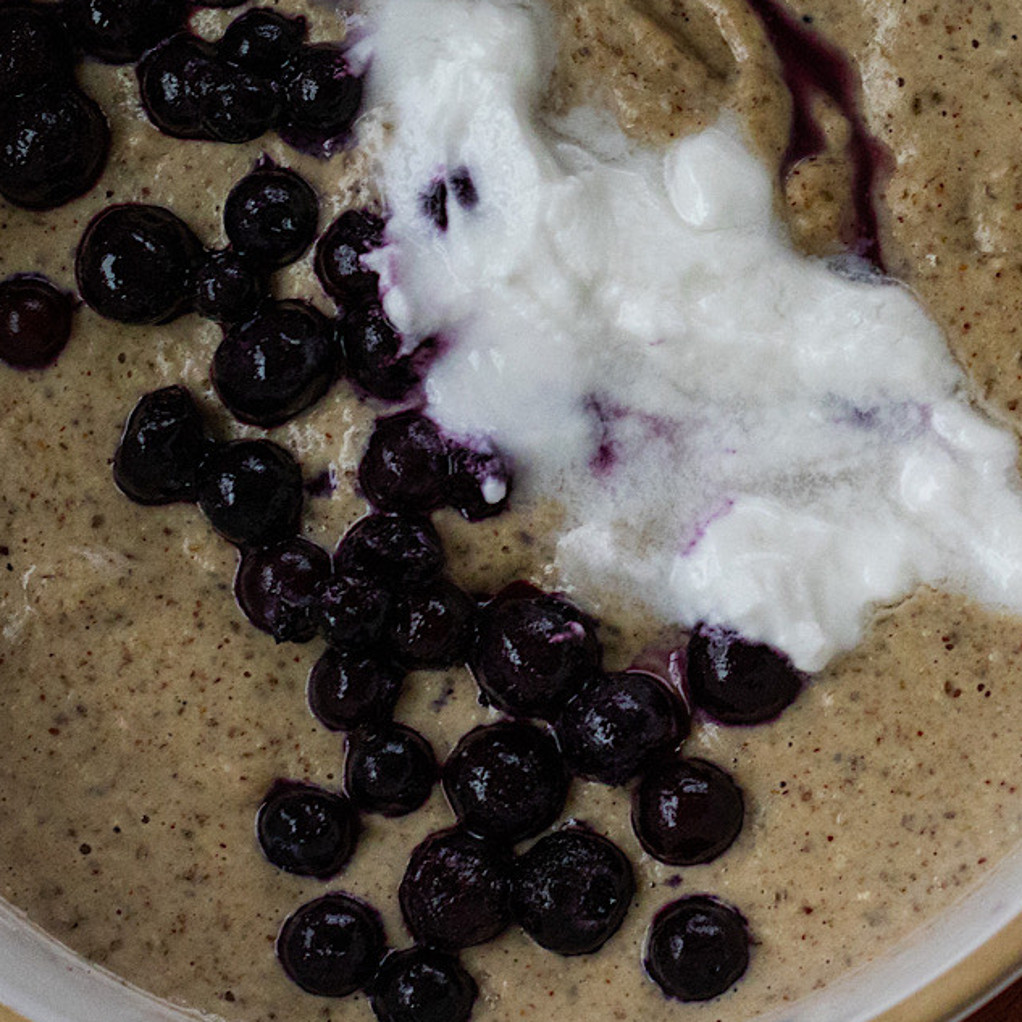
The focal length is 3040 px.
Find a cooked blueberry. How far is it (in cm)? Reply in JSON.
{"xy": [204, 92], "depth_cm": 27.0}
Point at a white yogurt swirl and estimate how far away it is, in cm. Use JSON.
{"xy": [670, 288], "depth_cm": 27.1}
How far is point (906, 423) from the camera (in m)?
0.273
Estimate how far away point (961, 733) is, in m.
0.274
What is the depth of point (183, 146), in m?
0.273
